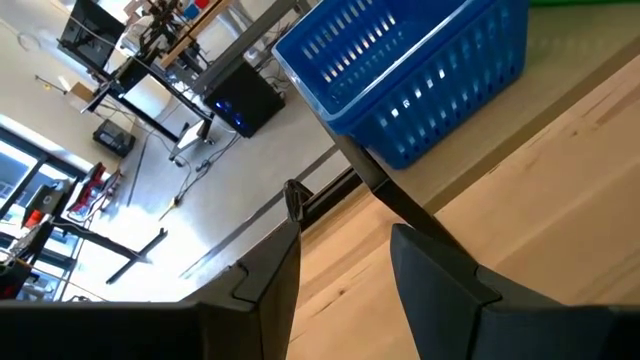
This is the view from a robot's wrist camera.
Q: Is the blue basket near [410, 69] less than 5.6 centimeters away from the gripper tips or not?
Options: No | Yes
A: No
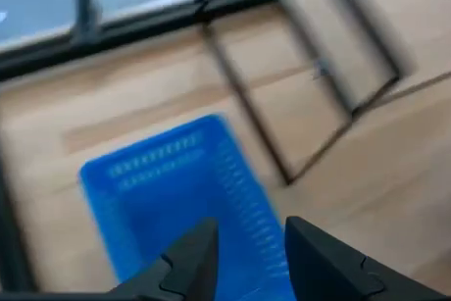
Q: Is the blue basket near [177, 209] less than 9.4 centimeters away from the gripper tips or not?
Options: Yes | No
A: No
